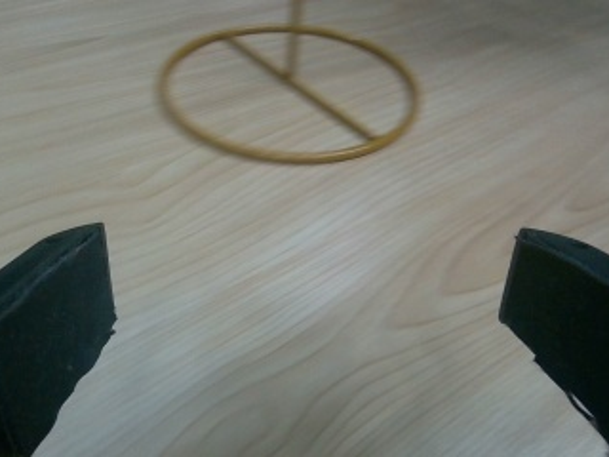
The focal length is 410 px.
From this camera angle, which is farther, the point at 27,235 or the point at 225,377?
the point at 27,235

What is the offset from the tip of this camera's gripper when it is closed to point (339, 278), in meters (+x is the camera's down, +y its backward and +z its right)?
(0.012, -0.052, 0.014)

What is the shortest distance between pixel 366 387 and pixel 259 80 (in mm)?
202

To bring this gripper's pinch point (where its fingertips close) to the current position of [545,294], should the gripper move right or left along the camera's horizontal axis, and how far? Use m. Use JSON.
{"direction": "right", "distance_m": 0.047}

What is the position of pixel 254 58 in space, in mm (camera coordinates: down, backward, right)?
(-119, -286, -36)

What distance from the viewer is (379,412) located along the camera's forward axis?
0.435 ft

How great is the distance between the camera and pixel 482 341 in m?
0.153

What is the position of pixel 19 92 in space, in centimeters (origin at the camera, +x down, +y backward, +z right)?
(-8.3, -23.7, -17.4)

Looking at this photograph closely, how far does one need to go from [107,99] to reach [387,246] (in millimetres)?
185

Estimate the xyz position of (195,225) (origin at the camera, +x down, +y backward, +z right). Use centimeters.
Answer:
(-0.1, -17.7, -4.8)

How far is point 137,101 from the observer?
0.239 metres

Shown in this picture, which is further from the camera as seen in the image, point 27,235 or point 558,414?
point 27,235

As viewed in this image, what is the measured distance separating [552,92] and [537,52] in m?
0.062

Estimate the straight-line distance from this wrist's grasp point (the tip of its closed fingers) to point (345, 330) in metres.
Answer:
0.050

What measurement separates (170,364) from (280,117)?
0.155 metres

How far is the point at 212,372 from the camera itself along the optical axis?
5.31 inches

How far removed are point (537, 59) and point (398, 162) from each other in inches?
7.10

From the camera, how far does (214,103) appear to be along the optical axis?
0.244 meters

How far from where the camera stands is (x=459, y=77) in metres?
0.291

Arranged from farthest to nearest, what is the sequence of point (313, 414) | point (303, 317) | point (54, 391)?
point (303, 317) → point (313, 414) → point (54, 391)

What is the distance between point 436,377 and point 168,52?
0.870ft

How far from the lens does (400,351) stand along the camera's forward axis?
148 millimetres

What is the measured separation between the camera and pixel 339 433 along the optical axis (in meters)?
0.127

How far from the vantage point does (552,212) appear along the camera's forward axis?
205 millimetres

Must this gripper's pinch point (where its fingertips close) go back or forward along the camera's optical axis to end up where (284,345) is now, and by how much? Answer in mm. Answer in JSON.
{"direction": "forward", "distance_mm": 30}

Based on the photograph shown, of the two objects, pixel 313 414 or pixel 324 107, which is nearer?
pixel 313 414

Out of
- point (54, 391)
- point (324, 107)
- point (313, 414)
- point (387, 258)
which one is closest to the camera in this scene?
point (54, 391)
